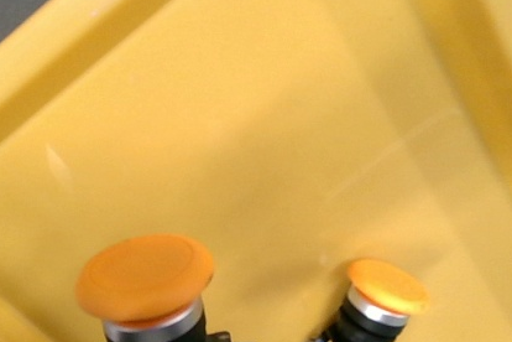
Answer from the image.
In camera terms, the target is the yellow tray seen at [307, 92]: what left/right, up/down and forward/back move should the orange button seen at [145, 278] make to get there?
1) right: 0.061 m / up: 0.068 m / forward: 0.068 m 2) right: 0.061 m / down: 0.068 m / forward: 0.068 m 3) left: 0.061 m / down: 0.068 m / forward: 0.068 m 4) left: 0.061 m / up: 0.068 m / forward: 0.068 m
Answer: 1) right: 0.061 m / up: 0.068 m / forward: 0.068 m
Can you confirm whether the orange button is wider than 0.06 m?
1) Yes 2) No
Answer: 2) No
